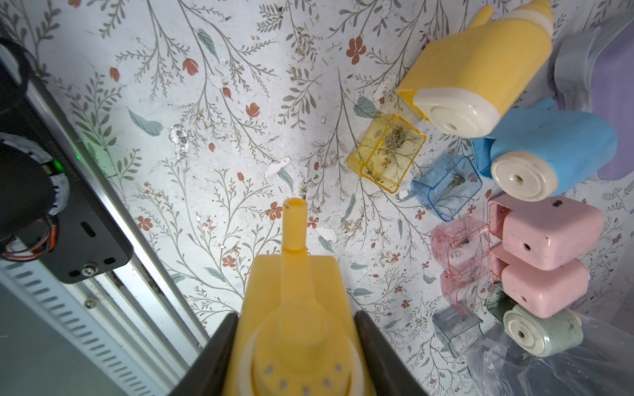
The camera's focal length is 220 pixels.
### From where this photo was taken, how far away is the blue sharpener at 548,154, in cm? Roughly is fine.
18

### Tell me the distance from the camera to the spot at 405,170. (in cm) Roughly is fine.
24

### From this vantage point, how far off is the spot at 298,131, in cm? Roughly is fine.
21

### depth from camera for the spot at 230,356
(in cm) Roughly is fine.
7

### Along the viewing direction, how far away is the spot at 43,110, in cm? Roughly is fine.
17

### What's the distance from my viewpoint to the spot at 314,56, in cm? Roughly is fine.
19

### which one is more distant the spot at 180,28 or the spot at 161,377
spot at 161,377

